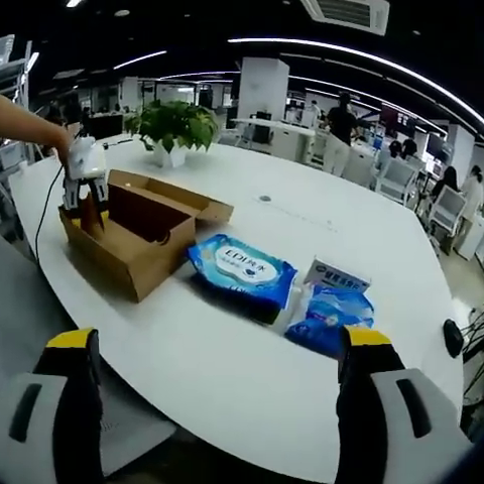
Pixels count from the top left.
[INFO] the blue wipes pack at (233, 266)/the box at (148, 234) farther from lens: box
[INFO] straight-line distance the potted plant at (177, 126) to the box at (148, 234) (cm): 49
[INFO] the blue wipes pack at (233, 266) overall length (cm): 18
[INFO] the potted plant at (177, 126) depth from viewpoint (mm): 723
